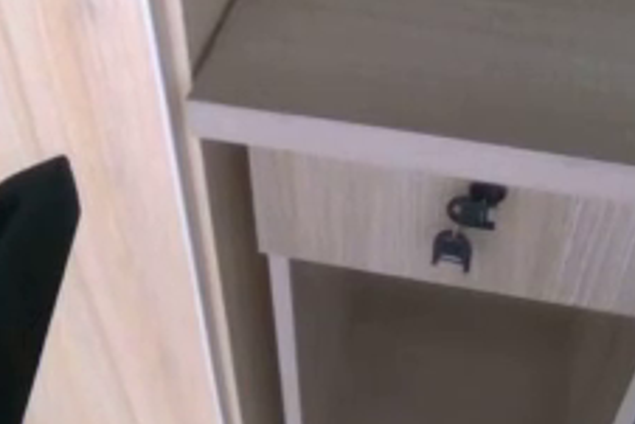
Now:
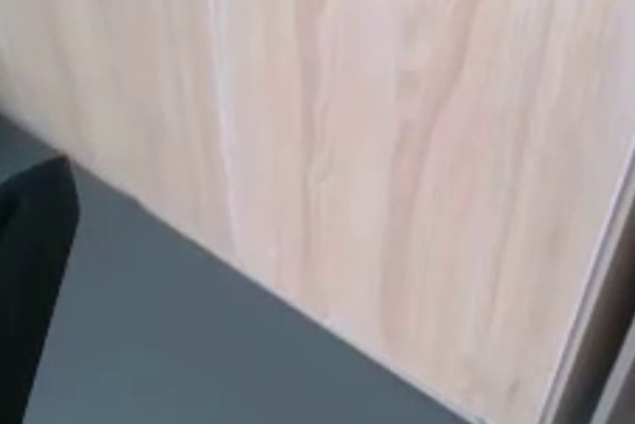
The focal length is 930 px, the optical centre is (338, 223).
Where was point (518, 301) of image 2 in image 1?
[161, 421]
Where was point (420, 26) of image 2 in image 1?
out of view
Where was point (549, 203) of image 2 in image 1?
[139, 327]
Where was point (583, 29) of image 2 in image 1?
[80, 157]
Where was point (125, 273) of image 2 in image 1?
out of view
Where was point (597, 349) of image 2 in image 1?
out of view
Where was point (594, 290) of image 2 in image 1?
[225, 392]
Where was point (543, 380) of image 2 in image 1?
out of view
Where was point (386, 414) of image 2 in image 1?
out of view
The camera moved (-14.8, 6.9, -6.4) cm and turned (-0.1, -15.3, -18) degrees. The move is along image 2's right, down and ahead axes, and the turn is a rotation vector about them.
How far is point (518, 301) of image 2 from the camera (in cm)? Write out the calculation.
In image 1: (161, 421)
Lens distortion: small
With the camera's turn undone = (161, 421) rotated by (0.1, 15.3, 18) degrees = (357, 390)
Parallax in x = 357 - 518 = -161 px
Pixels from centre = 357 - 338 = 19 px
Depth = (focal length × move right - pixels from centre × move ahead) / parallax = (930 × (-14.8) - 19 × (-6.4)) / (-161) = (-13764 - (-121.6)) / (-161) = -13642.4 / (-161) = 84.7 cm
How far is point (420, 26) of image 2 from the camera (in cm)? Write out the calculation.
In image 1: out of view, so can't triangulate
Estimated depth ≈ 69.1 cm
